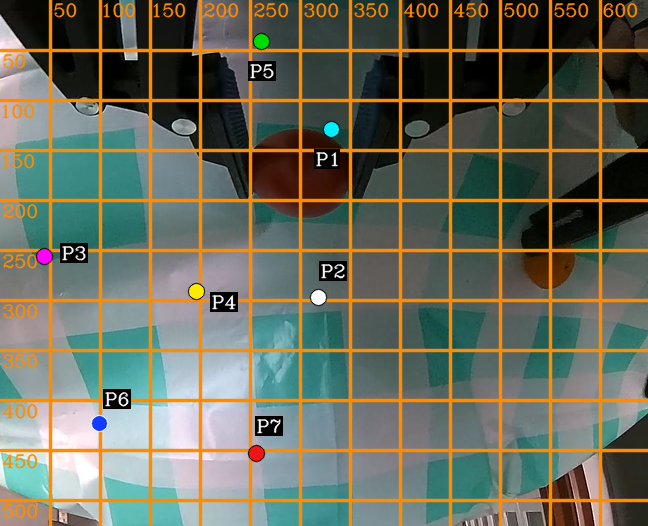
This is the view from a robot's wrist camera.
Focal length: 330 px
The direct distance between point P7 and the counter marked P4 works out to 10 cm.
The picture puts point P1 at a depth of 14 cm.
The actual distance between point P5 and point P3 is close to 13 cm.
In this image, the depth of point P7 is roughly 17 cm.
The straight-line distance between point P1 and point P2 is 10 cm.
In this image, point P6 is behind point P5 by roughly 5 cm.
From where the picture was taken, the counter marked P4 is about 17 cm away.
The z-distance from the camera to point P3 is 11 cm.
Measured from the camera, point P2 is 20 cm away.
